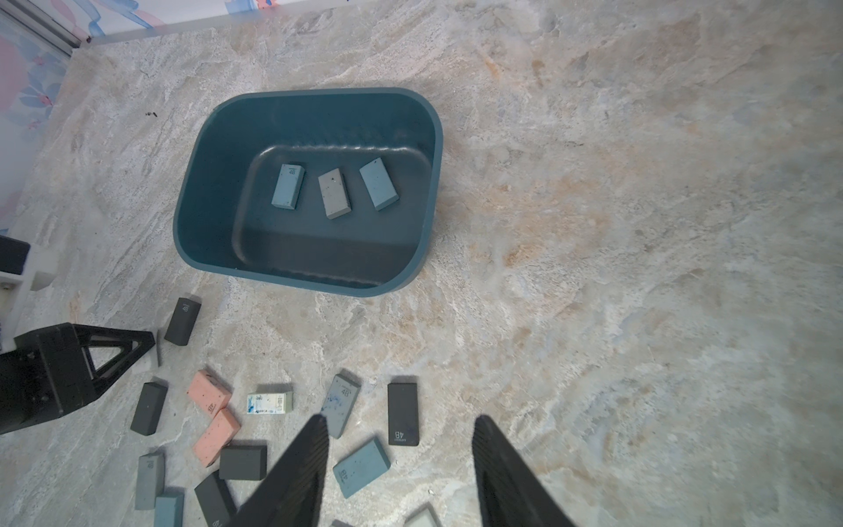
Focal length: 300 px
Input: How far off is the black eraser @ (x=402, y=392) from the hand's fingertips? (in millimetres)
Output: It's 164 mm.
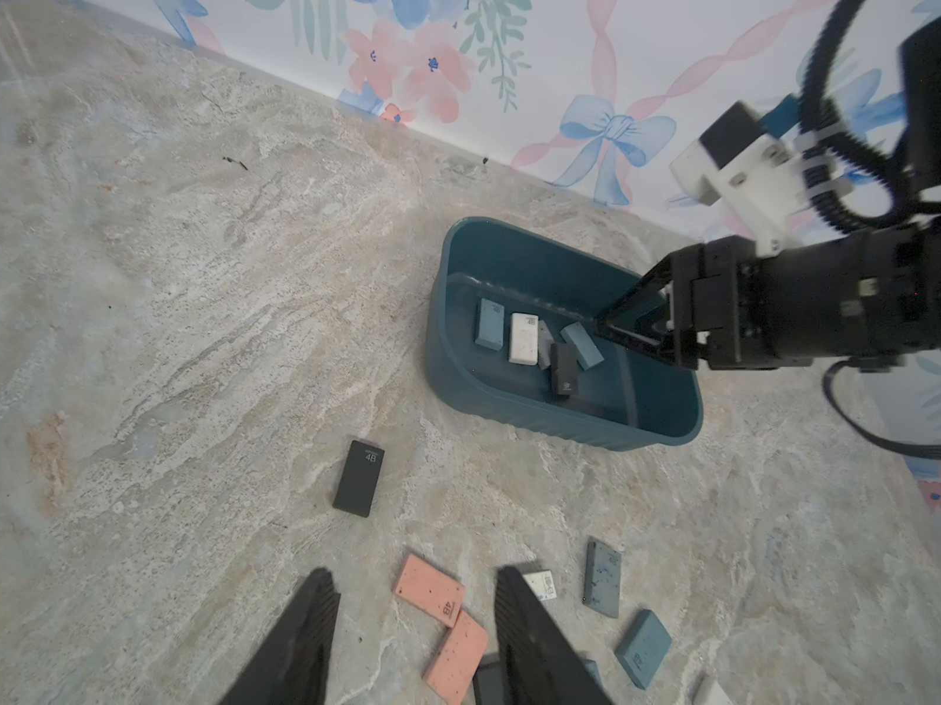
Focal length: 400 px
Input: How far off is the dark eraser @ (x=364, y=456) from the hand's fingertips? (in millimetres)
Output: It's 190 mm.
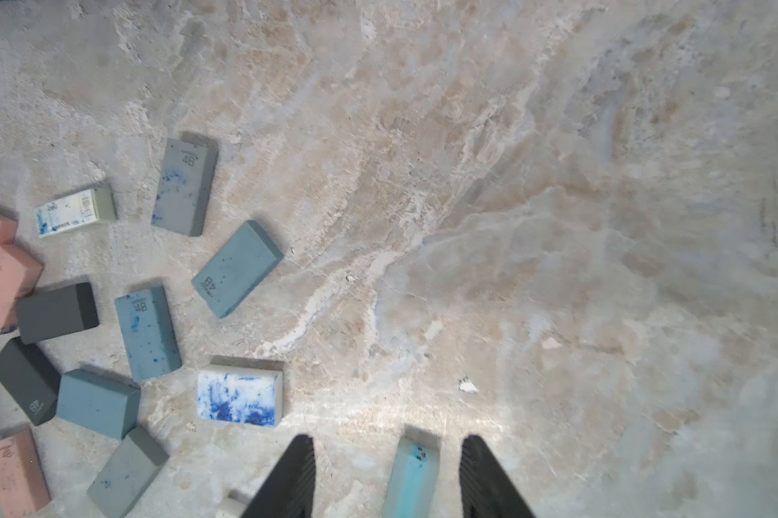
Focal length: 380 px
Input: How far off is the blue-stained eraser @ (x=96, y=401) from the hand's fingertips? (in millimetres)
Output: It's 201 mm.
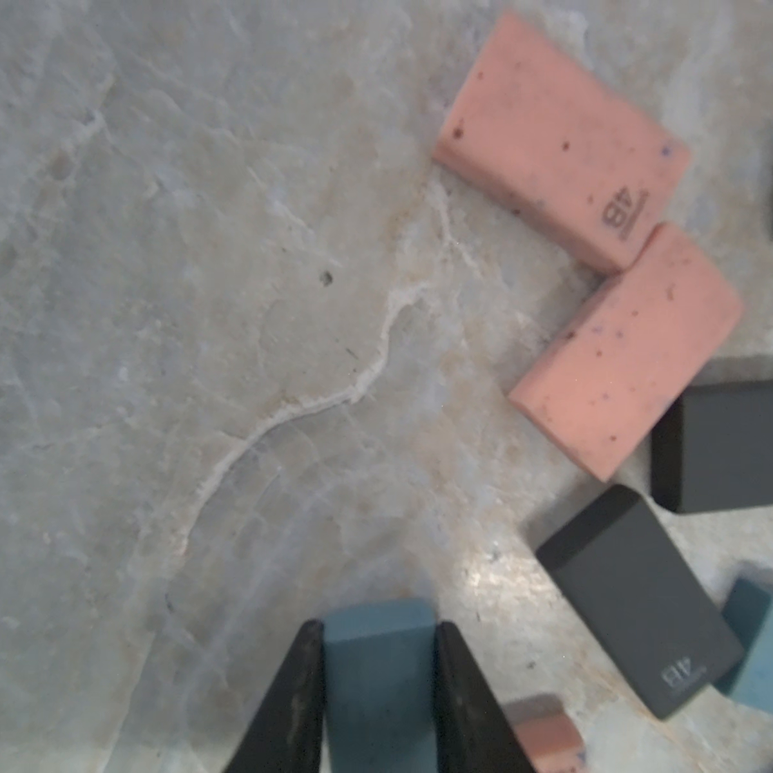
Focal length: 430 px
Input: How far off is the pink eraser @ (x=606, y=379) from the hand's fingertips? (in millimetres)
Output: It's 70 mm.
